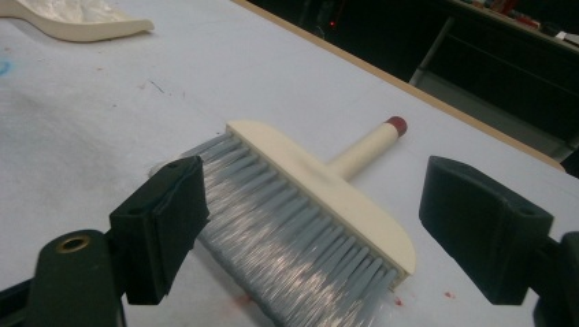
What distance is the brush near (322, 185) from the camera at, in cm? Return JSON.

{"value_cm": 20.1}

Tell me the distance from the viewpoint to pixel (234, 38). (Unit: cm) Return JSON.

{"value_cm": 40.7}

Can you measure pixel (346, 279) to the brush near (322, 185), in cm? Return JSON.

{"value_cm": 6.4}

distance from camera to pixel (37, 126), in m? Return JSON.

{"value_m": 0.200}

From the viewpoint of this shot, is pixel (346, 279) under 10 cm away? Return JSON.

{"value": false}

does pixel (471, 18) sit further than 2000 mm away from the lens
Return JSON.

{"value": false}

